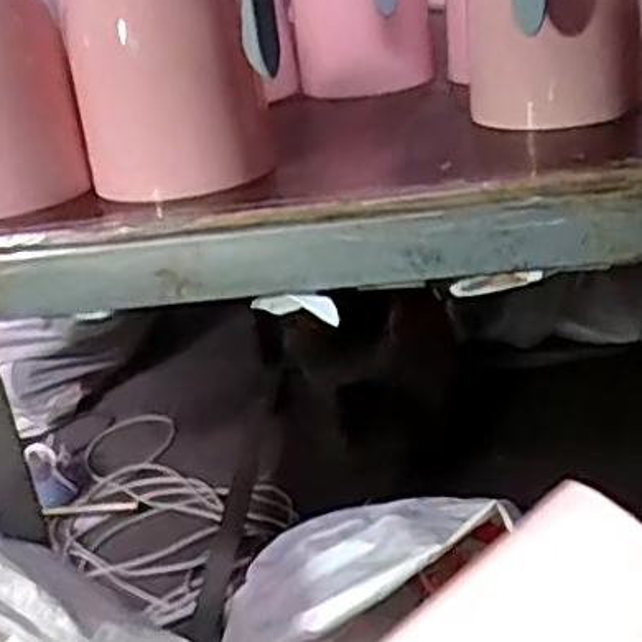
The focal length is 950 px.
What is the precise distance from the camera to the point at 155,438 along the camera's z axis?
1776 millimetres

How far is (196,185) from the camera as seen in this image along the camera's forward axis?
0.72m

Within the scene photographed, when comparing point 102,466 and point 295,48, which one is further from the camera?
point 102,466

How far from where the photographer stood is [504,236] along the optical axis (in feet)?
2.01

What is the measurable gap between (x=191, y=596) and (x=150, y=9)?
924mm

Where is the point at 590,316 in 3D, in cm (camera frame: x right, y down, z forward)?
(43.6, -0.7, 152.9)

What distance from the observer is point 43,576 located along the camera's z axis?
67.9 cm

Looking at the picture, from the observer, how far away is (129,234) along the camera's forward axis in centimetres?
63.6

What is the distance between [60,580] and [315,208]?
1.070ft

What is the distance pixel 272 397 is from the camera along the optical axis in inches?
72.88

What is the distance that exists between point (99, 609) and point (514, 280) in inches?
14.84

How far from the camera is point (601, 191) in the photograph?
59.8 cm

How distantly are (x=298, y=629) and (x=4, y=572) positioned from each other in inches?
12.49

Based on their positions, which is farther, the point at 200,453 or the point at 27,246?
the point at 200,453

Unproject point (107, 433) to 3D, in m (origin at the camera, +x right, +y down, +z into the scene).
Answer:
(-0.393, 0.208, 1.764)

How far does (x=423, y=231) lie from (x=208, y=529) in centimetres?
96.9

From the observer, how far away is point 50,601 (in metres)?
0.66

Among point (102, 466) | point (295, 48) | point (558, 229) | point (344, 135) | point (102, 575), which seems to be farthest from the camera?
point (102, 466)

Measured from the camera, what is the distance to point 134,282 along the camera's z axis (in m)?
0.65

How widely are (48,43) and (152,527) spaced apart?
98.4 cm

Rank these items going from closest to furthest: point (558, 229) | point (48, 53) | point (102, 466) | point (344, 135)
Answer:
point (558, 229) < point (48, 53) < point (344, 135) < point (102, 466)

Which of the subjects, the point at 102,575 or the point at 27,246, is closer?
the point at 27,246

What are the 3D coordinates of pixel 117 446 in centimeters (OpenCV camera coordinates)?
(-37.3, 23.1, 175.5)
